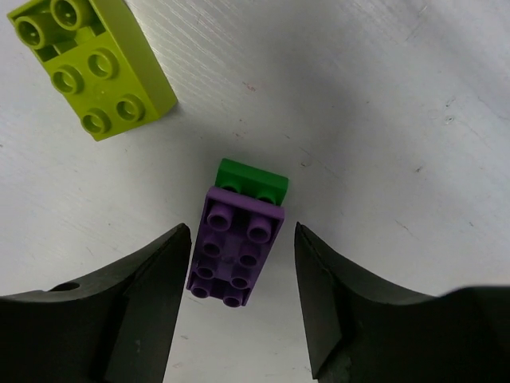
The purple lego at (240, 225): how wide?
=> 3.1 cm wide.
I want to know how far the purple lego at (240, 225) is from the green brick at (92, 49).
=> Best guess: 8.1 cm.
